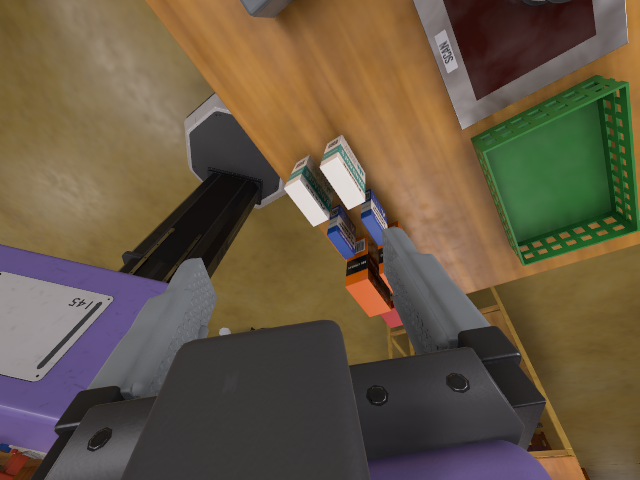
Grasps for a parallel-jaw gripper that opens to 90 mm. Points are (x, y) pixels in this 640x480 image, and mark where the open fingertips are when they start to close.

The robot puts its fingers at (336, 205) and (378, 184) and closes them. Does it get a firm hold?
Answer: Yes

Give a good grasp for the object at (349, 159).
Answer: [[324, 187], [368, 167]]

